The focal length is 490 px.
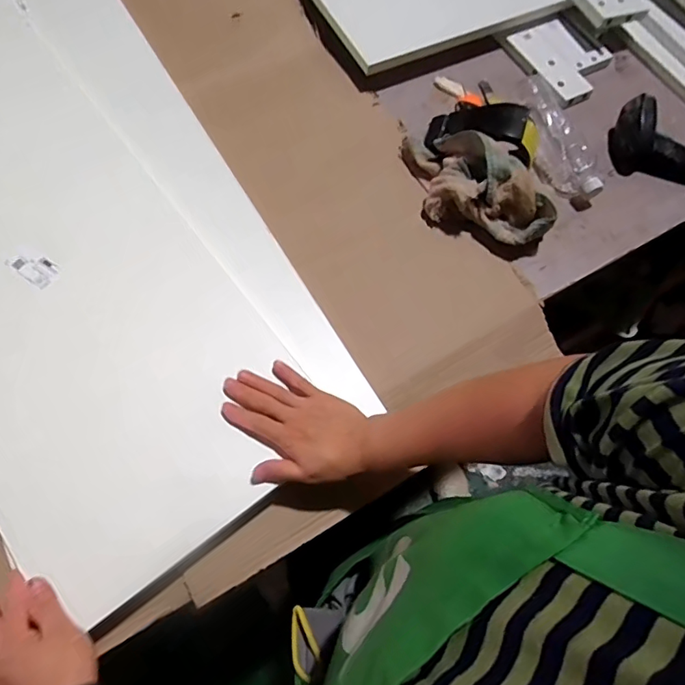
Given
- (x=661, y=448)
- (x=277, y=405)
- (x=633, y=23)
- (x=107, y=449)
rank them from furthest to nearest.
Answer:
(x=633, y=23), (x=107, y=449), (x=277, y=405), (x=661, y=448)

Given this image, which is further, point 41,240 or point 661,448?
point 41,240

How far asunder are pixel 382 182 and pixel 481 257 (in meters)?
0.18

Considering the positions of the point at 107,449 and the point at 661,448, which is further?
the point at 107,449

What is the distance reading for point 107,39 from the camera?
0.77m

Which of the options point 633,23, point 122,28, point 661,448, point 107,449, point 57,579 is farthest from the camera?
point 633,23

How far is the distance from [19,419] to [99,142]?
37.6 cm

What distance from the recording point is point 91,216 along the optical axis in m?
0.64

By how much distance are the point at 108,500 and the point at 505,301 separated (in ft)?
1.95

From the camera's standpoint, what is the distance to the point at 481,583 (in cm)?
23.2

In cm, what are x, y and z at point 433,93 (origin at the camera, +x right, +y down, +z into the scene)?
(15.0, -40.8, 81.2)

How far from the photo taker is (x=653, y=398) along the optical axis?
237mm

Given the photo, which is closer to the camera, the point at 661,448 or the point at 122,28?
the point at 661,448

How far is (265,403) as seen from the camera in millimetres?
527

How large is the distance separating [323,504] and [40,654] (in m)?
0.28

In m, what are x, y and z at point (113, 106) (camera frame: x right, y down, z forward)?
(-0.323, -0.332, 0.698)

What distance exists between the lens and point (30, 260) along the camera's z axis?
0.61 m

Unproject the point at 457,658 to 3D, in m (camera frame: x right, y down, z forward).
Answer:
(0.052, 0.142, 0.218)

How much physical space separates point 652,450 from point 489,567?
95 millimetres

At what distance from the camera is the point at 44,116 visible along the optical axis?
0.66 metres

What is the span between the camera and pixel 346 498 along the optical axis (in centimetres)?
55.3

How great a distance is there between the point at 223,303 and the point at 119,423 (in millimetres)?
217

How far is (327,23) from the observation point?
830 millimetres
